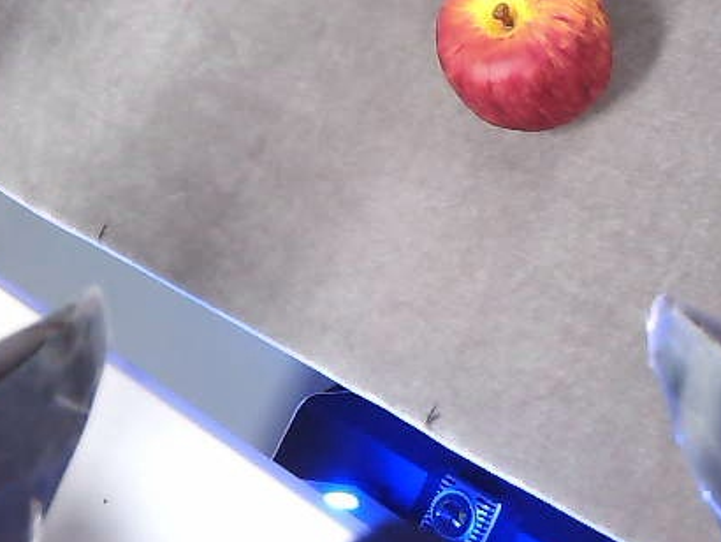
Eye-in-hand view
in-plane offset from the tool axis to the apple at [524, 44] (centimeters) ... right by 5.5 / up by 0.4
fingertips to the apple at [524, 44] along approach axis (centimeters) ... 19.1
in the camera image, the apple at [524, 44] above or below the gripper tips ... above
